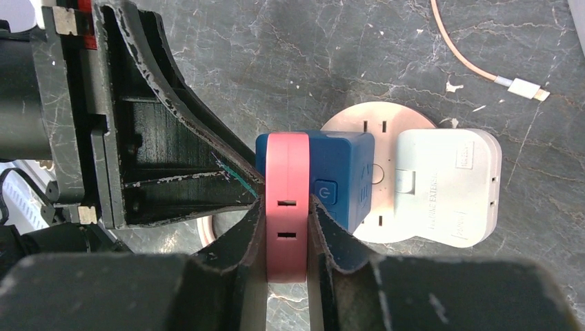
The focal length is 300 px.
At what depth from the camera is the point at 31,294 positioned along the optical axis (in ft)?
0.10

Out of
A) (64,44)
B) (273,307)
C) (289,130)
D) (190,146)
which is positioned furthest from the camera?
(273,307)

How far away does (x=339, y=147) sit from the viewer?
15.7 centimetres

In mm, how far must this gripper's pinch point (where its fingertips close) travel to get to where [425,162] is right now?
88

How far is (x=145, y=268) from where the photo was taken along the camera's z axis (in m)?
0.03

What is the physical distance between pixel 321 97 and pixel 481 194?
0.459 feet

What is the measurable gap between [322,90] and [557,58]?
152 millimetres

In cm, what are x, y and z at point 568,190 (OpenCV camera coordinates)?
(17.5, 1.5, 18.6)

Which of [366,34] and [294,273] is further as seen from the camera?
[366,34]

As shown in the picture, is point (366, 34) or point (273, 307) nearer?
point (366, 34)

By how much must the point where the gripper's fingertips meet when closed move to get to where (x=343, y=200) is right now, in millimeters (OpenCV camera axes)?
(30, 1, 10)

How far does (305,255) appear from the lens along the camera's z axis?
0.11 meters

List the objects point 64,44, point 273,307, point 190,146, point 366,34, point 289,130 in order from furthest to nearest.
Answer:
1. point 273,307
2. point 289,130
3. point 366,34
4. point 190,146
5. point 64,44

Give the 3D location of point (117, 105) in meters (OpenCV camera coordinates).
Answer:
(-0.073, -0.026, 0.125)

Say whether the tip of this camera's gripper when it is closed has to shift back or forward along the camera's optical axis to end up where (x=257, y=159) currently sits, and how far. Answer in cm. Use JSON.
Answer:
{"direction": "forward", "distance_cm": 3.1}

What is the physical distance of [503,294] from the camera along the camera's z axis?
0.03 meters

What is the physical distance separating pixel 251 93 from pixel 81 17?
0.17 meters

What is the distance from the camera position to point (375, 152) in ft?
0.69

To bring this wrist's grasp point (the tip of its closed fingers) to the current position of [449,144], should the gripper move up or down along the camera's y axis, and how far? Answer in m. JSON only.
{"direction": "up", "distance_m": 0.029}

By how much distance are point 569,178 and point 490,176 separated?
0.265ft

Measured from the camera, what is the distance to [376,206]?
0.21m

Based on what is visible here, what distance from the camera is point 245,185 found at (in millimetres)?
167

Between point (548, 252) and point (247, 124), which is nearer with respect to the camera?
point (548, 252)

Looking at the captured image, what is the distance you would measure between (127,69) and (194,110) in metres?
0.05

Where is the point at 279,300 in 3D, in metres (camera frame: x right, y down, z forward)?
(-0.012, 0.132, 0.293)

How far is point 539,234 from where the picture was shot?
19.5 cm

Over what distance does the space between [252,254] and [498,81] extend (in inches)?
7.88
